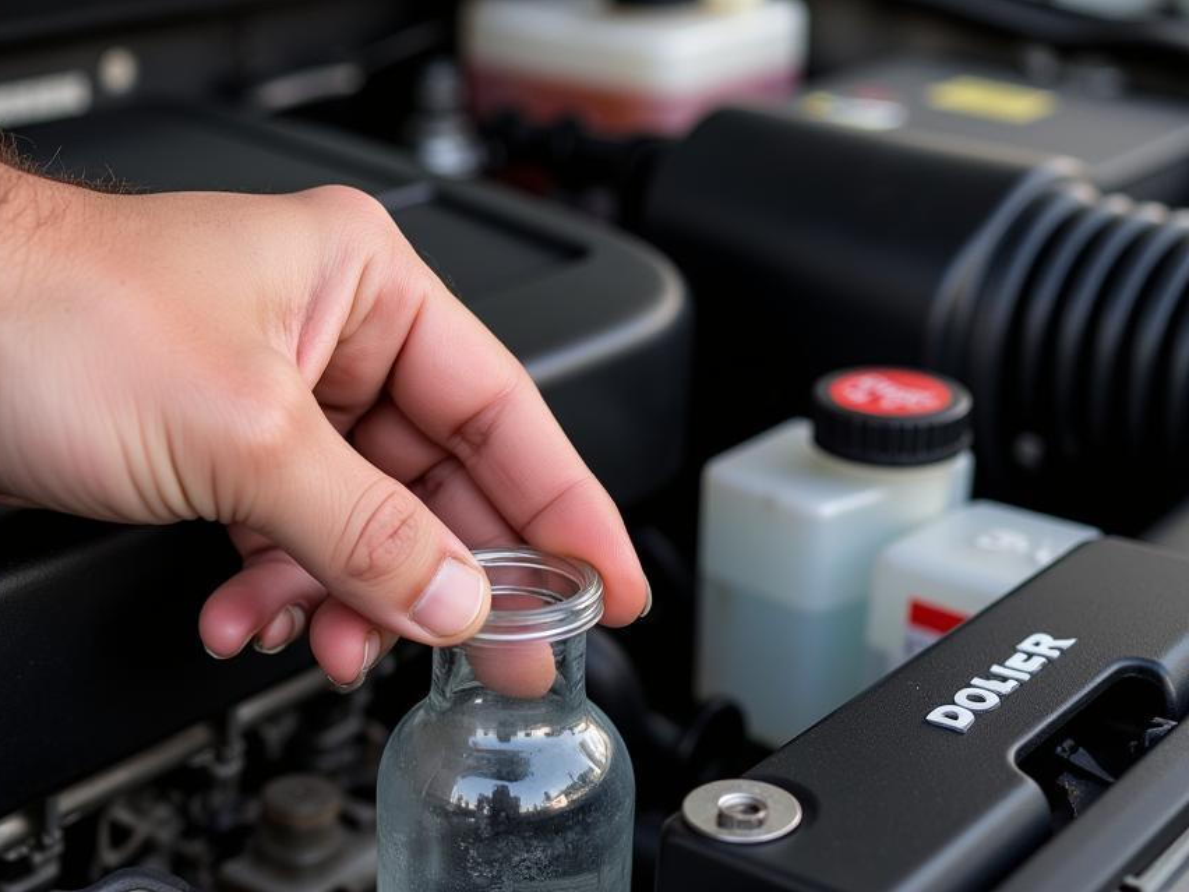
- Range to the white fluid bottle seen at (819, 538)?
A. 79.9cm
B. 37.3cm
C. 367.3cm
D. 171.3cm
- A.
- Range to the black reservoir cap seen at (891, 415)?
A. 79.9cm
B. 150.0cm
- A.
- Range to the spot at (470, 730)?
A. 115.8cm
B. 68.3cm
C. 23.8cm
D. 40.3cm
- B.
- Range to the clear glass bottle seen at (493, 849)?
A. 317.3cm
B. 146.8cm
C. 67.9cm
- C.
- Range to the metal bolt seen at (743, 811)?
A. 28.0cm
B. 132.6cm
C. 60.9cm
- C.
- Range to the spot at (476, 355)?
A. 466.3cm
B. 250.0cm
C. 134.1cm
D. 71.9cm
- D.
